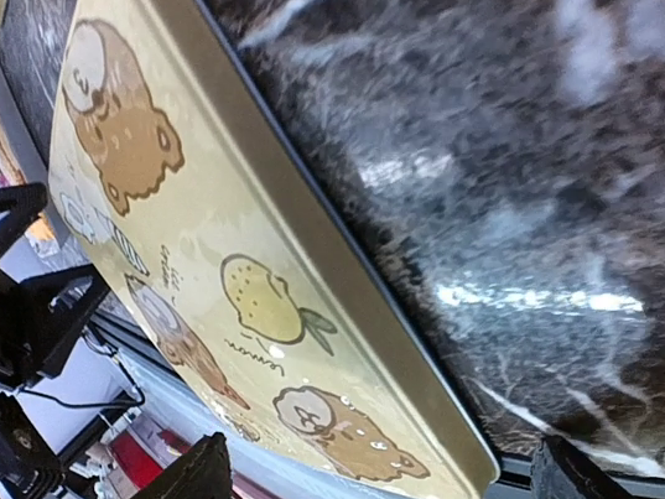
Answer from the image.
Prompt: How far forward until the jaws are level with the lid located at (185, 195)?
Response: 2.7cm ahead.

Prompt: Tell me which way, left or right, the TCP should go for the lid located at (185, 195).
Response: Left, judging by the image.

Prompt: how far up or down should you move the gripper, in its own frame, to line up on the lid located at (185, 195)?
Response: The gripper should go 5.8cm up.

